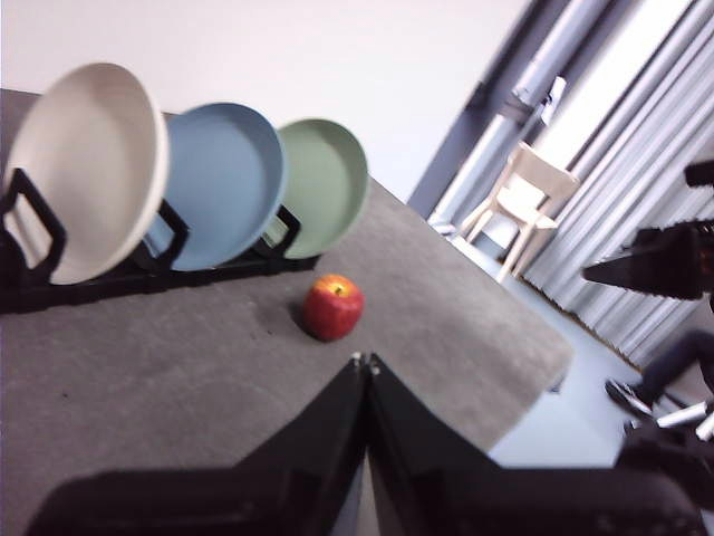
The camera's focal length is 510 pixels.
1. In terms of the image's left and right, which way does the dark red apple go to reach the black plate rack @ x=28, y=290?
left
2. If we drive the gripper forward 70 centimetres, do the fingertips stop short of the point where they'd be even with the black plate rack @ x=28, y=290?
no
